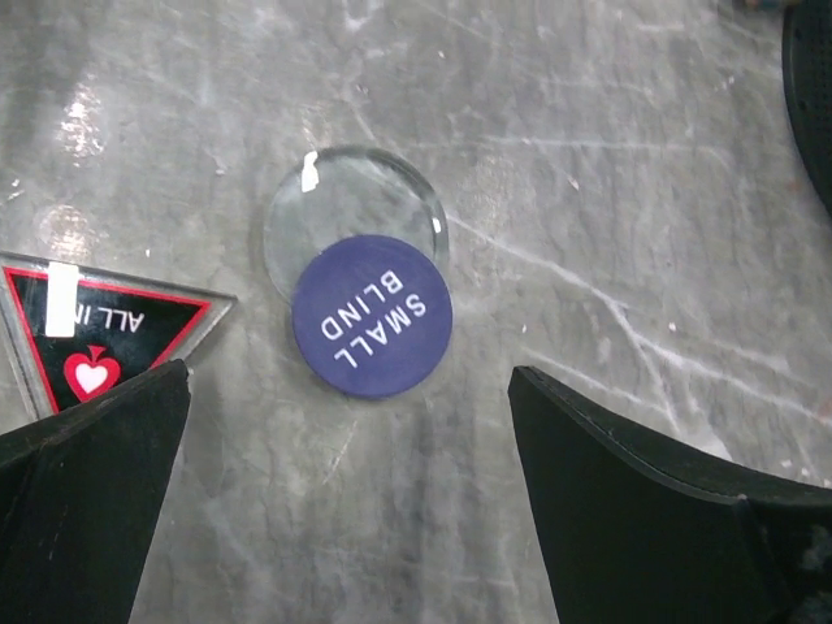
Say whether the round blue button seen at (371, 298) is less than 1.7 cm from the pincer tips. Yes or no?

no

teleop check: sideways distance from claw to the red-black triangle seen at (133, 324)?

6.1 cm to the left

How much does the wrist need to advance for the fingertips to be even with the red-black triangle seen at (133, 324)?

1.7 cm

